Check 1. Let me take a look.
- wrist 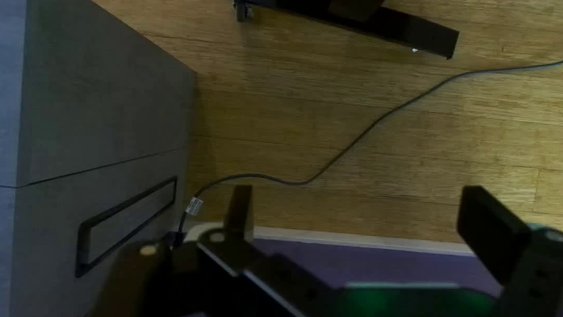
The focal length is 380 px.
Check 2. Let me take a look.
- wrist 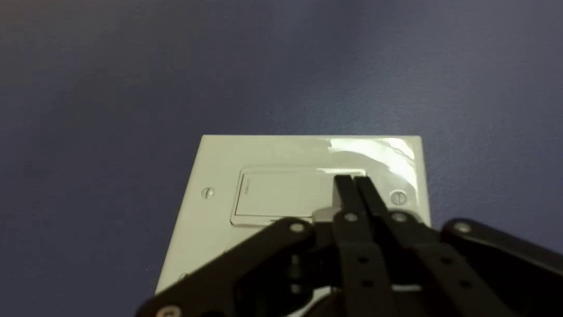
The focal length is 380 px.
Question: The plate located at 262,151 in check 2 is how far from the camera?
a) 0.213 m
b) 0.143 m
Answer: a

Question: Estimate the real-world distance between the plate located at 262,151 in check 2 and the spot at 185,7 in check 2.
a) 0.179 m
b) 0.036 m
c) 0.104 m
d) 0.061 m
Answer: a

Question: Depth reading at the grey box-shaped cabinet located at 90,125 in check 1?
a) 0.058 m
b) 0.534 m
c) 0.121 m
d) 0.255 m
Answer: b

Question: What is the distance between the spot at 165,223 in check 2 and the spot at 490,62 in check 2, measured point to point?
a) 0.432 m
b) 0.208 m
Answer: b

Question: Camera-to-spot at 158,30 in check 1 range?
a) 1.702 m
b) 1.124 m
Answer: b

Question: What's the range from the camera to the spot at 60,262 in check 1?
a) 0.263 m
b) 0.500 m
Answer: b

